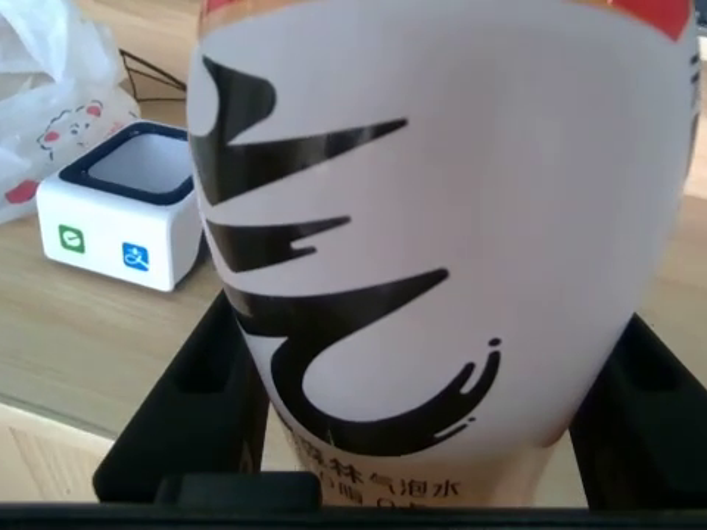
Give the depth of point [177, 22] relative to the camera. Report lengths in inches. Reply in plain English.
The camera is separated from point [177, 22] by 23.4 in.
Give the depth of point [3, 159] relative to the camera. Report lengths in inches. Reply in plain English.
The camera depth at point [3, 159] is 14.4 in.
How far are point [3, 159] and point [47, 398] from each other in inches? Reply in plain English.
The estimated distance from point [47, 398] to point [3, 159] is 8.0 in.
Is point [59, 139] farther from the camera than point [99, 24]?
nope
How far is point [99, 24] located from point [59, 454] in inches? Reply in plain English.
The estimated distance from point [59, 454] to point [99, 24] is 15.7 in.
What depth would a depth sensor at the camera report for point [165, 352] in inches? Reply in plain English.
Looking through the camera, point [165, 352] is about 12.0 in away.
